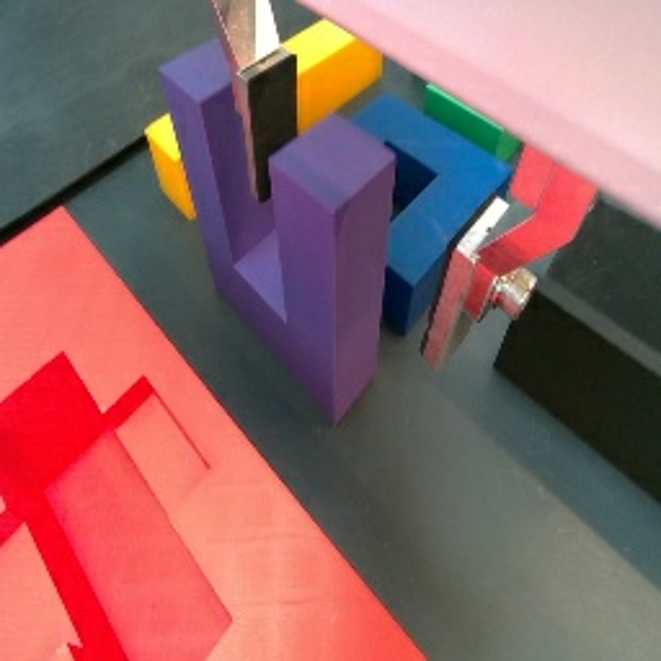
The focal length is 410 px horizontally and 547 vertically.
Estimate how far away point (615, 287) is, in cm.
21.3
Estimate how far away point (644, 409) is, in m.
0.16
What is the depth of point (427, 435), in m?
0.20
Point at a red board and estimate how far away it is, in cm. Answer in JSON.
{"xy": [287, 592], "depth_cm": 11.4}
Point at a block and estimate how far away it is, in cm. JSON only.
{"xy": [445, 109], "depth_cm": 28.5}
